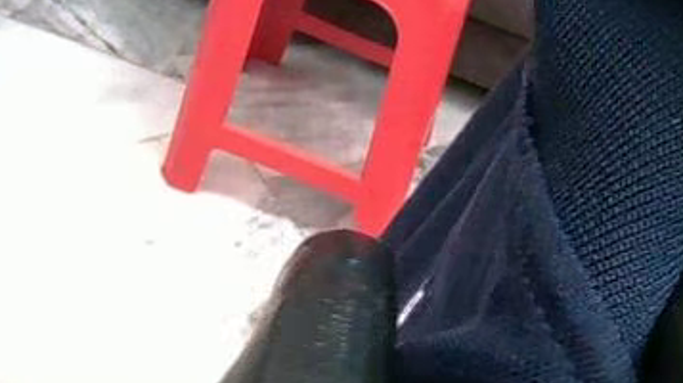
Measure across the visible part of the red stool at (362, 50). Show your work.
Actual span ≈ 27.8 cm
Edges: (212, 4), (444, 76)
Apparent span = √((444 - 212)² + (76 - 4)²) = 243 px
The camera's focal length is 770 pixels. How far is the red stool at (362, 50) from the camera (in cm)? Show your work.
Depth = focal length · actual span / apparent span = 770 · 27.8 / 243 = 88.1 cm
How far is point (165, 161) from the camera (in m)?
1.029
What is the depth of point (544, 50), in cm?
7.9
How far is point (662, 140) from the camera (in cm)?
7.1
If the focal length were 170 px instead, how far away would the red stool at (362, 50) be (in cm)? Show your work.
Depth = focal length · actual span / apparent span = 170 · 27.8 / 243 = 19.4 cm
